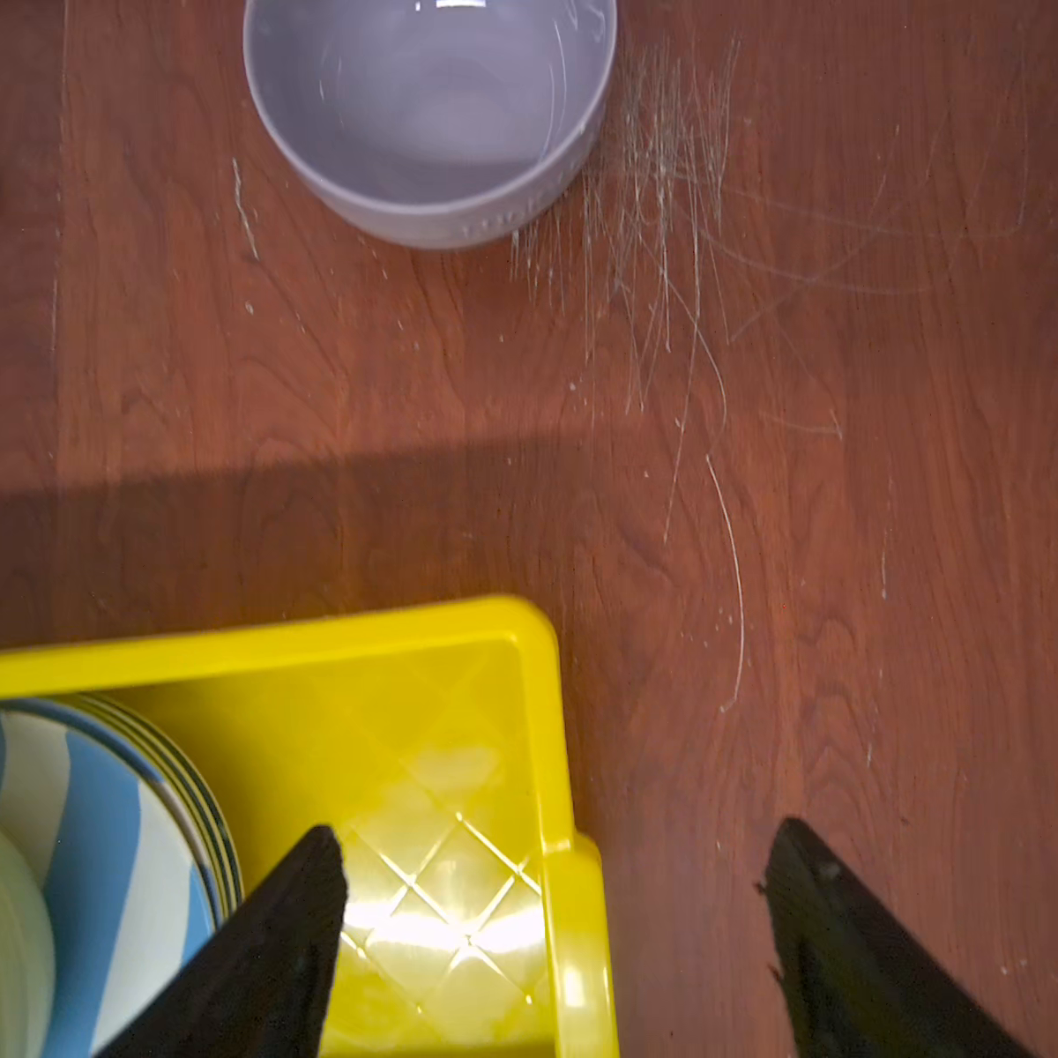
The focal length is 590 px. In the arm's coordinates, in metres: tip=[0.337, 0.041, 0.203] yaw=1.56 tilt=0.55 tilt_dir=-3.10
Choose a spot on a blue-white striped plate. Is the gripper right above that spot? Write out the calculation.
Blue-white striped plate: pixel (92, 828)
Where the gripper would land: (557, 712)
Gap right in the image ≈ -0.192 m
Gap up in the image ≈ -0.056 m
Image right, in the arm's axes = (cos(yaw), sin(yaw)) = (cos(1.56), sin(1.56)) = (0.011, 1.000)
Image up, in the arm's axes = (-sin(yaw), cos(yaw)) = (-1.000, 0.011)
Move = gap right × image right + gap up × image up = -0.192 × (0.011, 1.000) + (-0.056) × (-1.000, 0.011) = (0.054, -0.193) m
Goal = tip + move = (0.337, 0.041) + (0.054, -0.193) = (0.391, -0.152) m
Length of the move = √(0.054² + (-0.193)²) = 0.200 m
Lined up (within 0.02 m)? 0.200 ≥ 0.02, so no
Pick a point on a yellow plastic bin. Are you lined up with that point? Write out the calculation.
Yellow plastic bin: pixel (380, 725)
Where the gripper would land: (557, 712)
Gap right in the image ≈ -0.087 m
Gap up in the image ≈ -0.026 m
Image right, in the arm's axes = (cos(yaw), sin(yaw)) = (cos(1.56), sin(1.56)) = (0.011, 1.000)
Image up, in the arm's axes = (-sin(yaw), cos(yaw)) = (-1.000, 0.011)
Move = gap right × image right + gap up × image up = -0.087 × (0.011, 1.000) + (-0.026) × (-1.000, 0.011) = (0.025, -0.087) m
Goal = tip + move = (0.337, 0.041) + (0.025, -0.087) = (0.362, -0.046) m
Length of the move = √(0.025² + (-0.087)²) = 0.091 m
Lined up (within 0.02 m)? 0.091 ≥ 0.02, so no
